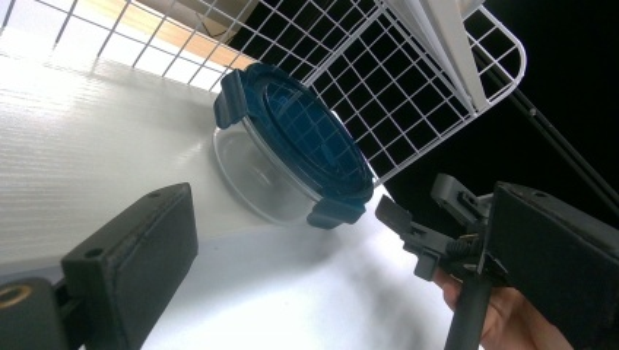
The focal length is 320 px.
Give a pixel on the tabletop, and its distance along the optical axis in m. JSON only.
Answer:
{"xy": [79, 131], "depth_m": 0.186}

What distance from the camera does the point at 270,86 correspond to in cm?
26.3

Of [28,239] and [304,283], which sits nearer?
[28,239]

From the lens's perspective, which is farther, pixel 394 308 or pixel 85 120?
pixel 394 308

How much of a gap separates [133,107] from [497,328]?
359 mm

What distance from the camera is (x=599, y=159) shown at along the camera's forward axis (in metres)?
0.985

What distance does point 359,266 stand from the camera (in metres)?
0.356

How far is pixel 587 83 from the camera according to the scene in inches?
38.68

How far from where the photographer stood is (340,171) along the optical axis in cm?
27.0

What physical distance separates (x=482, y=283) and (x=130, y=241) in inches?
11.69

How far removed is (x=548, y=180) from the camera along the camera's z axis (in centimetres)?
105.9

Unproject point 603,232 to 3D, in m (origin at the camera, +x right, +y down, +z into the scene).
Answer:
(0.060, 0.012, 0.064)

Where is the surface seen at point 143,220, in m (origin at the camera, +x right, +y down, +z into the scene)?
(-0.034, 0.009, 0.064)

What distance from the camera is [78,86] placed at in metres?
0.205

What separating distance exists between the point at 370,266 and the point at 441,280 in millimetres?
86

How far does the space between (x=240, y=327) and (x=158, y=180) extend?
0.109 metres

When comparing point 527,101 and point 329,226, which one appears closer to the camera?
point 329,226

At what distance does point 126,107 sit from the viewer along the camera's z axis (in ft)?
0.738
